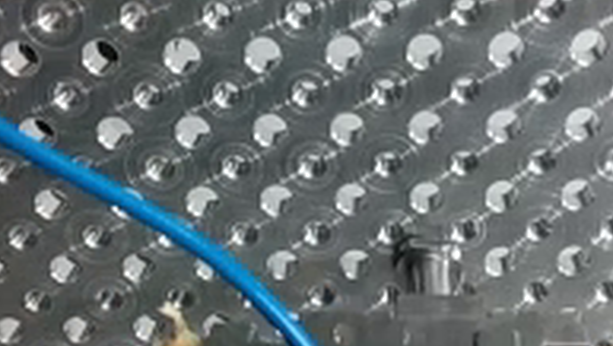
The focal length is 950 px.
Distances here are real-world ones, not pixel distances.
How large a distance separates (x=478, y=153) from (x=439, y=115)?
0.015 m

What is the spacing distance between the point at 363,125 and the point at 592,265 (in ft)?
0.243

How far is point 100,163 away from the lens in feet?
0.842

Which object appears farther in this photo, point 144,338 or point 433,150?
point 144,338

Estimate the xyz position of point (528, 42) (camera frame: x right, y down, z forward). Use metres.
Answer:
(0.054, -0.032, 0.232)

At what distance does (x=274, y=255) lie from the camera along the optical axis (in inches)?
10.35

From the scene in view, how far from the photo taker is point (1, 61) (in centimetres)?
24.8

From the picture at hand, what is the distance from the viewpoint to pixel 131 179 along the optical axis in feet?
0.845

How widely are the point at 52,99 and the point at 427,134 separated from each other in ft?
0.312

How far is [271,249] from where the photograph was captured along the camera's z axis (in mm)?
262

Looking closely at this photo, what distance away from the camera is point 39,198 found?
0.861 ft

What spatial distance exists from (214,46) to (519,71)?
0.247 feet

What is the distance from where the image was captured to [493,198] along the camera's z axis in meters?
0.250

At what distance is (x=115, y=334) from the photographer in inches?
10.97

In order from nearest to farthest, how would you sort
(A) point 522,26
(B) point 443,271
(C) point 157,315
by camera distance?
(A) point 522,26, (B) point 443,271, (C) point 157,315

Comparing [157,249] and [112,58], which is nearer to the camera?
[112,58]

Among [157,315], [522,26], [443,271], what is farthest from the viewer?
[157,315]

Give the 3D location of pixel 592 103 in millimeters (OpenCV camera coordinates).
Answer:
(72, -18, 236)

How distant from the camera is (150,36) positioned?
9.48 inches

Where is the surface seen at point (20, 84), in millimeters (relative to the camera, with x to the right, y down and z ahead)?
(-71, -22, 249)

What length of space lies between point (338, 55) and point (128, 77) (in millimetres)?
53

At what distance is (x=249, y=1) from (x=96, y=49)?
4.0cm

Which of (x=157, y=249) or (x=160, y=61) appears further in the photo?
(x=157, y=249)
